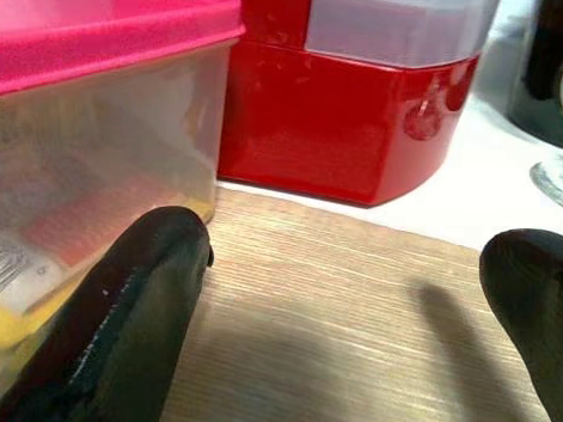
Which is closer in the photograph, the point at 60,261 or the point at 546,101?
the point at 60,261

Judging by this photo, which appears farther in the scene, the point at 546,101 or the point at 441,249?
the point at 546,101

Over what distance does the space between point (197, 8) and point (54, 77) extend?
42mm

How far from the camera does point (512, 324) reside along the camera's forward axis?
92mm

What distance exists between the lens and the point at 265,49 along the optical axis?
6.07 inches

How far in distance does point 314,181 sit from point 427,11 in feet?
0.223

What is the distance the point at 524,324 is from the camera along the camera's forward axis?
0.285 ft

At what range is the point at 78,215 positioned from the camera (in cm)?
10.9

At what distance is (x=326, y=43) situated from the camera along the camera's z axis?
15.1 centimetres

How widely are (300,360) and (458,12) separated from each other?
0.414ft

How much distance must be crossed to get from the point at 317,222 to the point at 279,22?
0.216 feet

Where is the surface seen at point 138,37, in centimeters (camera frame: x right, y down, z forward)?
(-2.9, -3.5, 9.8)

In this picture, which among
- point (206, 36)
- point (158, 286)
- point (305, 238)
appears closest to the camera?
point (158, 286)

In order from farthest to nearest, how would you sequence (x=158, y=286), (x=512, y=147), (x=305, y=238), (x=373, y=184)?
1. (x=512, y=147)
2. (x=373, y=184)
3. (x=305, y=238)
4. (x=158, y=286)

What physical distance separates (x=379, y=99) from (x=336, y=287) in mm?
66

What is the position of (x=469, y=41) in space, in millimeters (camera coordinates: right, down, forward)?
(71, -64, 176)

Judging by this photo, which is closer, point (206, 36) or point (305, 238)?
point (206, 36)

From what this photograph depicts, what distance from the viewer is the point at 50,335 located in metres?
0.063

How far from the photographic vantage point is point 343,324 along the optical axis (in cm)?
12.2

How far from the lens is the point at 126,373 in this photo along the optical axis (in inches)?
2.55

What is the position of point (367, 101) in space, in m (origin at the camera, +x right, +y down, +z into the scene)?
(0.029, -0.037, 0.159)

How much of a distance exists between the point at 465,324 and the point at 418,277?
20 millimetres

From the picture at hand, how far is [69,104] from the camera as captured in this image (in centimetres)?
9.3
